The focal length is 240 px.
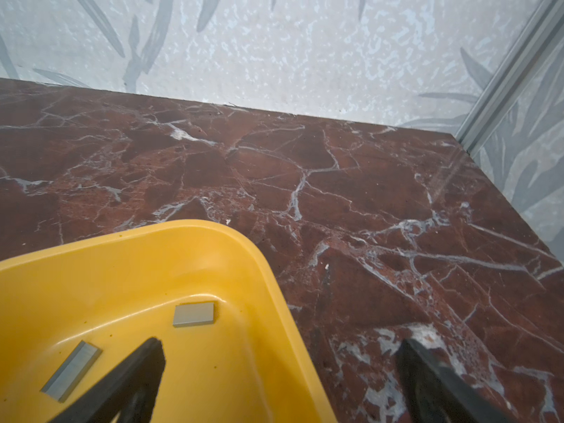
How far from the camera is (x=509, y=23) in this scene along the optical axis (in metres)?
0.34

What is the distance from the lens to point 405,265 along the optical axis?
224 mm

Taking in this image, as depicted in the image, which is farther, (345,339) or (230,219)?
(230,219)

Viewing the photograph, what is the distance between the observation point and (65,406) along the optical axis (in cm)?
12.9

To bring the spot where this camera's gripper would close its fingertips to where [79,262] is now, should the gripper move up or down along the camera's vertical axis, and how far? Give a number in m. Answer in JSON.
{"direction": "up", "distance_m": 0.026}

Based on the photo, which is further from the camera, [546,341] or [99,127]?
[99,127]

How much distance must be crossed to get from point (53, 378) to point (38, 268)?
6.6 centimetres

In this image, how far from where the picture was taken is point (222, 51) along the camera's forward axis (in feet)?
1.24

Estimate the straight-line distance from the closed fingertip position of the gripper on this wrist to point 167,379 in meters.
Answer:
0.09

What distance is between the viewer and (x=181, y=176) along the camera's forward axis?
0.27 m

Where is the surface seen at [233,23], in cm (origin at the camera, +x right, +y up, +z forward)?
(-7.3, 26.2, 35.5)

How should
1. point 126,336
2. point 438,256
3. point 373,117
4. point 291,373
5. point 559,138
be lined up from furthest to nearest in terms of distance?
1. point 373,117
2. point 559,138
3. point 438,256
4. point 126,336
5. point 291,373

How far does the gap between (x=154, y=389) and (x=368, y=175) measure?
295 millimetres

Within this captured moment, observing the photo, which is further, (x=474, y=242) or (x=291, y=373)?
(x=474, y=242)

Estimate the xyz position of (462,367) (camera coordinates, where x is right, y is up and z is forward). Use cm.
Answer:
(12.8, -10.4, 17.1)

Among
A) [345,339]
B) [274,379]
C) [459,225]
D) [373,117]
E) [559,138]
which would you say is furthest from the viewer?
[373,117]

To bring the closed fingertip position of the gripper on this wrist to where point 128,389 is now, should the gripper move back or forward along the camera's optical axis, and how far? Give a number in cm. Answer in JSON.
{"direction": "back", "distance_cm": 2.3}

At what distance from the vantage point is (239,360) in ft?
0.50

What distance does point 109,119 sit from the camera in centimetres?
33.2

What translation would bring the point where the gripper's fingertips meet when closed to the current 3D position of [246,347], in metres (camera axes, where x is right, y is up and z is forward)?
(-0.021, -0.033, 0.062)

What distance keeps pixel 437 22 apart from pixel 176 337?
0.48 m

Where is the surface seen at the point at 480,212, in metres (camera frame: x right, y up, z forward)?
(0.237, -0.001, 0.289)

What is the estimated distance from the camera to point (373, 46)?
14.44 inches

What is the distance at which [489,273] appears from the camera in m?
0.23

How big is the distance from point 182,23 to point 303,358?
17.37 inches

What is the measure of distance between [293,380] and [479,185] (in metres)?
0.35

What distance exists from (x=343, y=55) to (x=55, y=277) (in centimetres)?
42.2
